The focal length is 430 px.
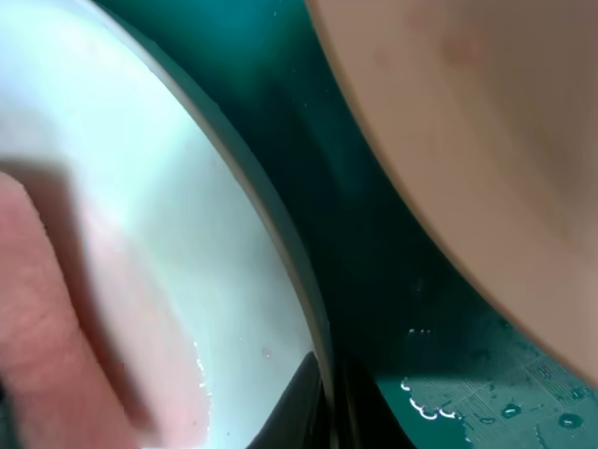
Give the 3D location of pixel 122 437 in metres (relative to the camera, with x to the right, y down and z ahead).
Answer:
(-0.051, 0.062, 0.128)

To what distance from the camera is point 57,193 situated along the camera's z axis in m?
0.114

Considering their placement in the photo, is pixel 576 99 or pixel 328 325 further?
pixel 328 325

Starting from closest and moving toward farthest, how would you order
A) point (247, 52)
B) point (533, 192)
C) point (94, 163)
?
point (533, 192) < point (247, 52) < point (94, 163)

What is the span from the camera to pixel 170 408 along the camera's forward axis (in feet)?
0.416

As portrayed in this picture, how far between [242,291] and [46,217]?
0.058 m

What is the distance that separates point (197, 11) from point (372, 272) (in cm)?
6.3

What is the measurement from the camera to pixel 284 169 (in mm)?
89

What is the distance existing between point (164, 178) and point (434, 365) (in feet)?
0.238

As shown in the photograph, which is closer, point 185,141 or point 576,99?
point 576,99

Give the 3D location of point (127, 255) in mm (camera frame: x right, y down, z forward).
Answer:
(-43, 8, 112)

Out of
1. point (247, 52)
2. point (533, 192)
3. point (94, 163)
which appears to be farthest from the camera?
point (94, 163)

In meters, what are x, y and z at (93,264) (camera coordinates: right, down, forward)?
(-0.054, 0.011, 0.118)

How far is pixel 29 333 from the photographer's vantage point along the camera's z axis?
116mm

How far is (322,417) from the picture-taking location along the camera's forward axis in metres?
0.076

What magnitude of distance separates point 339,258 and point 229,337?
0.038 m

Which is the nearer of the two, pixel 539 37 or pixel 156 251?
pixel 539 37

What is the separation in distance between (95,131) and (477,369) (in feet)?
0.327

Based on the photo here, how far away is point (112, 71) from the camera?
0.094m

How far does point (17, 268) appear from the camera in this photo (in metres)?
0.113

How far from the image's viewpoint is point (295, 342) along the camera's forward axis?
0.101 m

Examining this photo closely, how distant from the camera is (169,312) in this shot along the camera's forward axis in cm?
11.4

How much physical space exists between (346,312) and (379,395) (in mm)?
26
